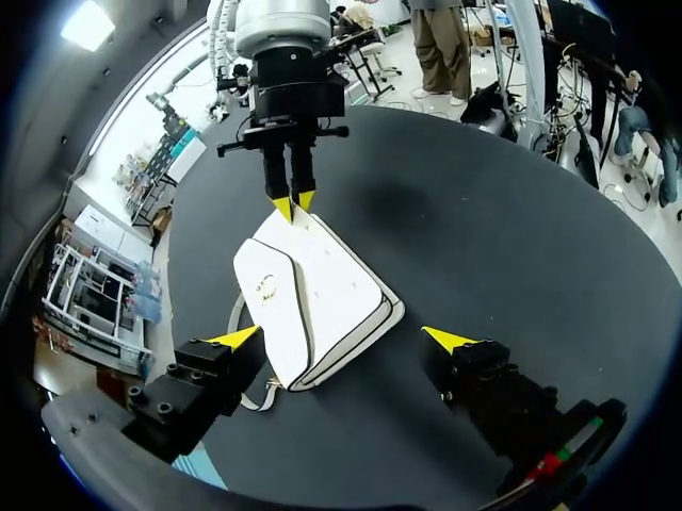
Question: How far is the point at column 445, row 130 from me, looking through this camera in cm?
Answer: About 29.4 cm

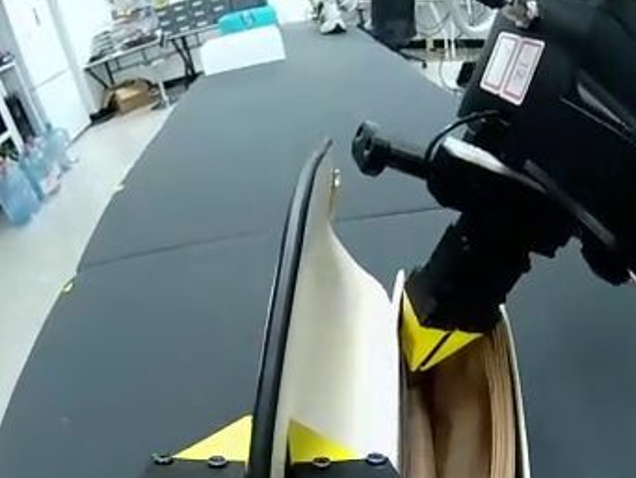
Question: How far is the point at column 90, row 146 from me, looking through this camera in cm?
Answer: About 383.0 cm

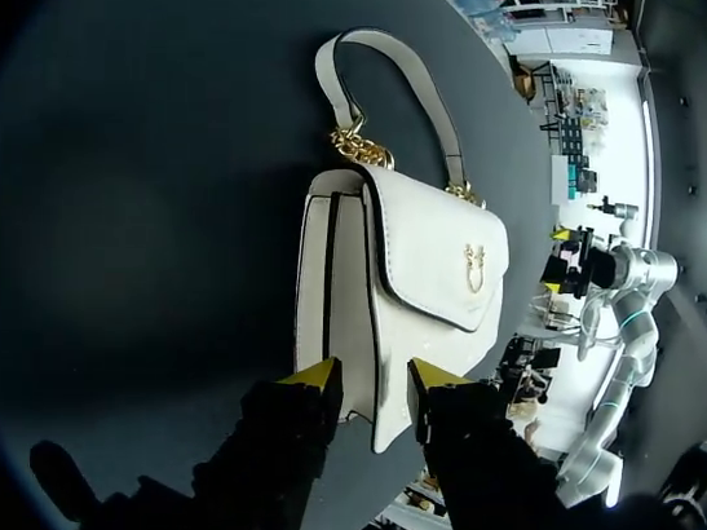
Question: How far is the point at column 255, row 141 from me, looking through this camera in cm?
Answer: About 11.8 cm

